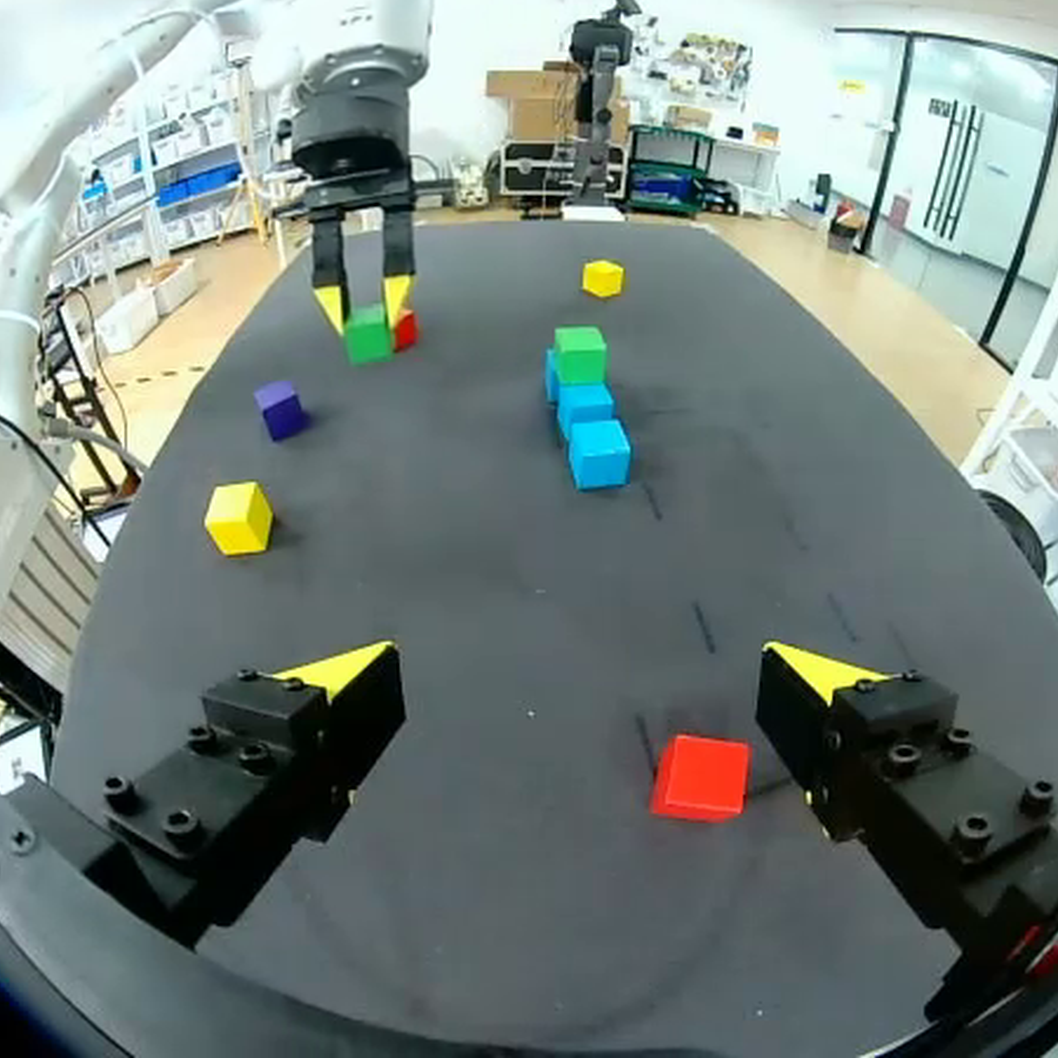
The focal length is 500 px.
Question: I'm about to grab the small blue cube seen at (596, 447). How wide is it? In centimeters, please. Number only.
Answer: 3.6

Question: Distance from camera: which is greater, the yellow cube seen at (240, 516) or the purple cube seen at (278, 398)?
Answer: purple cube

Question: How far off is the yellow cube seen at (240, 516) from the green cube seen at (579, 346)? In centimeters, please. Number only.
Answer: 23.3

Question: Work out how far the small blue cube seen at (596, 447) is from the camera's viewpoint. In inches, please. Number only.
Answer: 11.5

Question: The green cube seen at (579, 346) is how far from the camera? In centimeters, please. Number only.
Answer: 31.7

